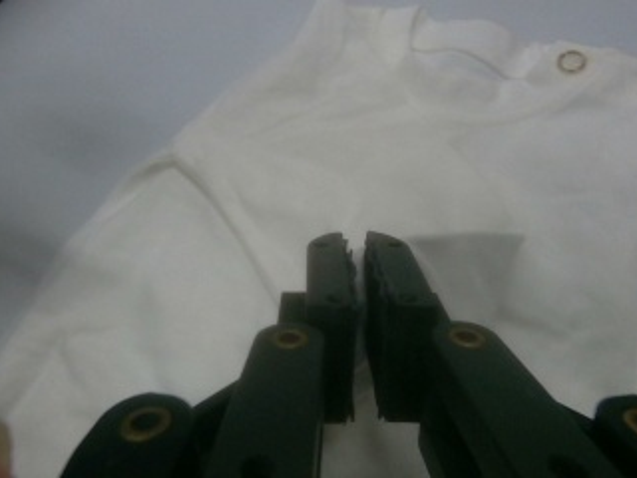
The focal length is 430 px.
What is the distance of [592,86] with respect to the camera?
0.658ft

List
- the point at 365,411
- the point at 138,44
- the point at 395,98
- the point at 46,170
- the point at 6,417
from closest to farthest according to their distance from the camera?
the point at 365,411 < the point at 6,417 < the point at 395,98 < the point at 46,170 < the point at 138,44

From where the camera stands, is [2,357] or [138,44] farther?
[138,44]

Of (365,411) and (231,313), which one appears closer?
(365,411)

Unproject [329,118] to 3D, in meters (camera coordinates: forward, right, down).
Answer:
(0.225, 0.006, -0.062)

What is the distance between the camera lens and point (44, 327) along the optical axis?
19.2 centimetres

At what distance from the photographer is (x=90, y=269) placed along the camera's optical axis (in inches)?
8.13

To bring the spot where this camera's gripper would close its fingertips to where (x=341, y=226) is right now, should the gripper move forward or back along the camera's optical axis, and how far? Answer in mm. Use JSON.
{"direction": "forward", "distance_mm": 83}

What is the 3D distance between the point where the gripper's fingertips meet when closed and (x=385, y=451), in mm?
76

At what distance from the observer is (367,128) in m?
0.22

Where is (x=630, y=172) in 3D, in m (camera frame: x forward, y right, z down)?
(0.180, 0.130, -0.028)

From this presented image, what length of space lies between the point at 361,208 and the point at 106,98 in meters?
0.18

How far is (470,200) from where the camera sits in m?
0.19

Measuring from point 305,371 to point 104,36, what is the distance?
0.32 m

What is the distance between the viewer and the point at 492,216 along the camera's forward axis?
0.18m

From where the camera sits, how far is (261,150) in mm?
222

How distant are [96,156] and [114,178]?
22 mm

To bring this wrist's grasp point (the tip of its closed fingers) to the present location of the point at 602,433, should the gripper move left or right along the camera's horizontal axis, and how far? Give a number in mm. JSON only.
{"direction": "right", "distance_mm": 29}

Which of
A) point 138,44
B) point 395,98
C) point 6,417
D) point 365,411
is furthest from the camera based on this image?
point 138,44

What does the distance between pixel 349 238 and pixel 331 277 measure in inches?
4.08

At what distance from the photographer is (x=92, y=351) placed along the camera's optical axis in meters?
0.19

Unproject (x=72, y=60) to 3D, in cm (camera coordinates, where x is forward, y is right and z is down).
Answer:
(28.8, -16.5, -12.0)

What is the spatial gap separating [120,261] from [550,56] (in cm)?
23.2

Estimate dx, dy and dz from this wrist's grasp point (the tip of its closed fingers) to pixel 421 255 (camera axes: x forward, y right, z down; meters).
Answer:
(0.068, 0.034, 0.000)

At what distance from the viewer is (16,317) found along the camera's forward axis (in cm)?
20.6

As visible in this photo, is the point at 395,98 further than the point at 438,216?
Yes

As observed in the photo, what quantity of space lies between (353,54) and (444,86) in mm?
59
